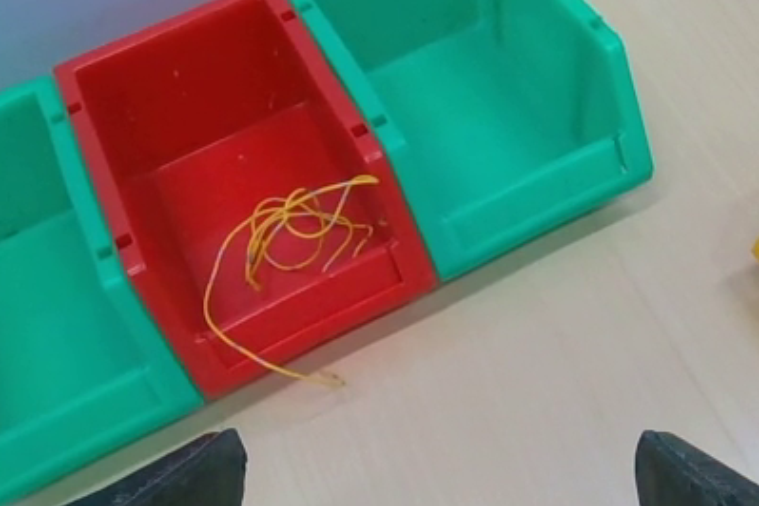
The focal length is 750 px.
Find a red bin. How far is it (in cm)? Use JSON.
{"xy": [210, 115], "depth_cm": 41.6}
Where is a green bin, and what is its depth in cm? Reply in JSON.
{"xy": [489, 78], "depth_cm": 43.6}
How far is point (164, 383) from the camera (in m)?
0.33
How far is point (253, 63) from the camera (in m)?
0.40
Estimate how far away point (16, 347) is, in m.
0.39
